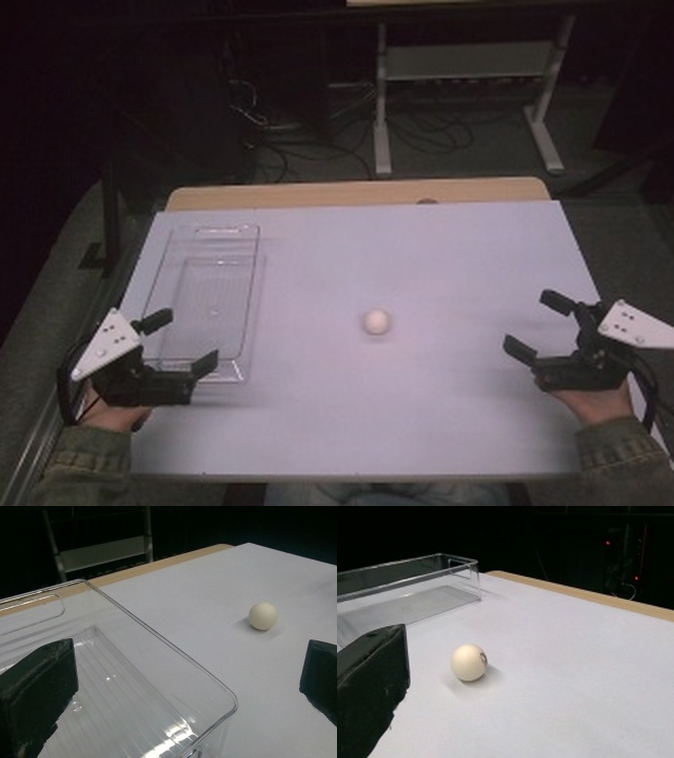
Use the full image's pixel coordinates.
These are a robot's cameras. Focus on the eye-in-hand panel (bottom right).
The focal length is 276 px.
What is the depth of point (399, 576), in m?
0.546
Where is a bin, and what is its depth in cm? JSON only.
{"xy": [396, 591], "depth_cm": 42.2}
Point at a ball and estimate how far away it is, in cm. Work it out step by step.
Location: (469, 662)
Opposite edges: (468, 644), (468, 681)
Size in pixels = 681 - 644 = 37 px
True size ≈ 3.9 cm
Depth = focal length × true size / size in pixels = 276 × 3.9 / 37 = 29.1 cm
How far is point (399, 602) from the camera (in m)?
0.437
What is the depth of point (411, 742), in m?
0.234
